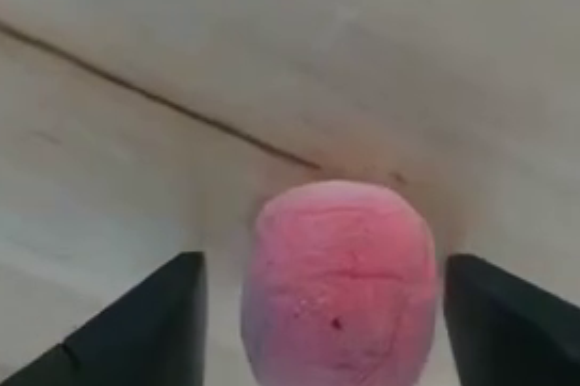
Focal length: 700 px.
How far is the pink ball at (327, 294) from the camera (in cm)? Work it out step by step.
Actual size ≈ 2.8 cm
Endpoints: (244, 294), (436, 294)
Apparent size = 436 - 244 = 192 px
Depth = focal length * actual size / apparent size = 700 * 2.8 / 192 = 10.2 cm
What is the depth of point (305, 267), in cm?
9.8
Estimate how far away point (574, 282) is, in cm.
11.7
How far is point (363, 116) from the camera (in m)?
0.103
